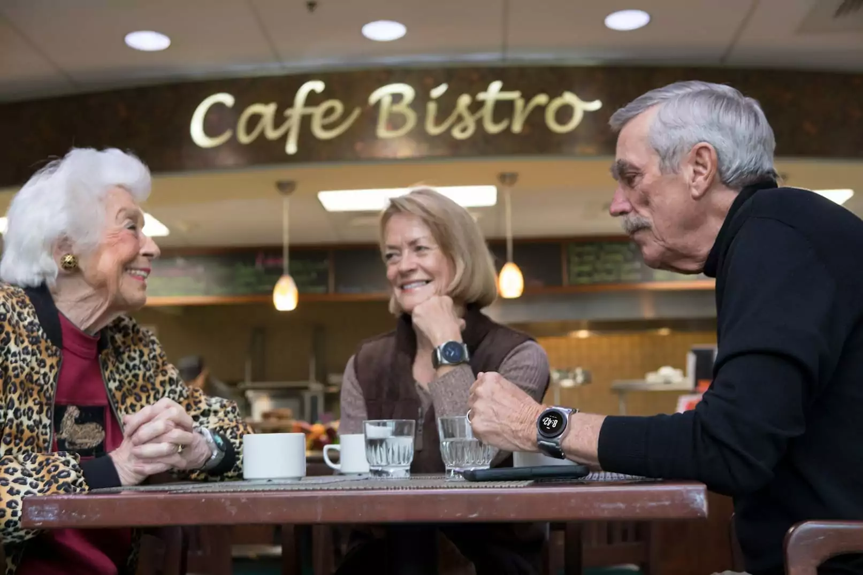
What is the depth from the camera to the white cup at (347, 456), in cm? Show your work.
Edge pixels: (323, 453), (366, 453)
True span across the view: about 9.2 cm
Span in the image = 366 - 323 = 43 px
Focal length: about 880 px
Depth = focal length * true span / span in the image = 880 * 9.2 / 43 = 188.3 cm
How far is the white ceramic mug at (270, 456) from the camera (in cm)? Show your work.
Edge pixels: (242, 456), (305, 456)
True span across the view: about 11.6 cm
Span in the image = 305 - 242 = 63 px
Depth = focal length * true span / span in the image = 880 * 11.6 / 63 = 162.0 cm
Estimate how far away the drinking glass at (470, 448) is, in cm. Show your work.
Edge pixels: (459, 415), (459, 480)
True span across the view: about 11.9 cm
Span in the image = 480 - 415 = 65 px
Depth = focal length * true span / span in the image = 880 * 11.9 / 65 = 161.1 cm
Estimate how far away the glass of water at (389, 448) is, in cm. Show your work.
Edge pixels: (391, 419), (391, 477)
True span across the view: about 10.8 cm
Span in the image = 477 - 419 = 58 px
Depth = focal length * true span / span in the image = 880 * 10.8 / 58 = 163.9 cm
